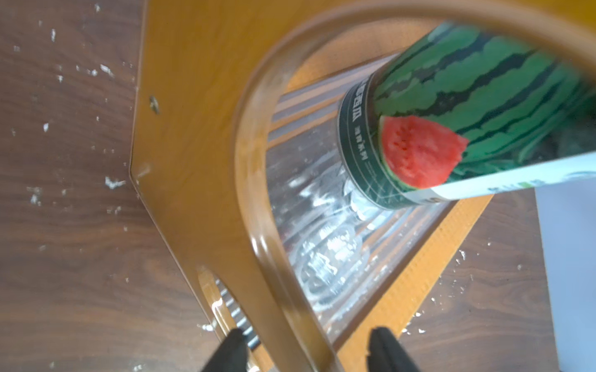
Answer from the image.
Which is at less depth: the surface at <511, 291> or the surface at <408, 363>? the surface at <408, 363>
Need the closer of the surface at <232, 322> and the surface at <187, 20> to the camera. the surface at <187, 20>
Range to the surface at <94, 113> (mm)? 223 millimetres
